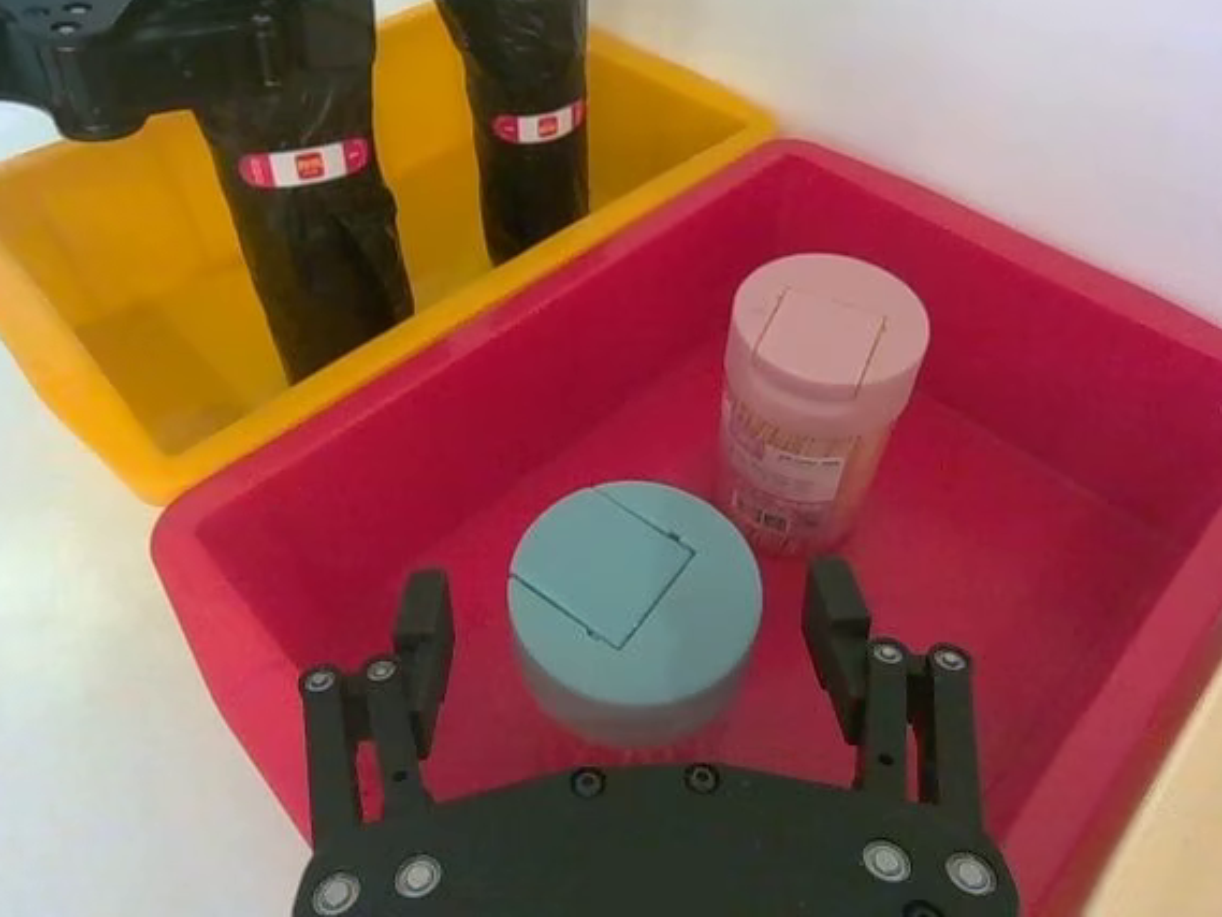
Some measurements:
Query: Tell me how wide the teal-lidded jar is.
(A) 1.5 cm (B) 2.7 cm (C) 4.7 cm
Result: C
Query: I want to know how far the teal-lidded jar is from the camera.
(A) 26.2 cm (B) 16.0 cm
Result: B
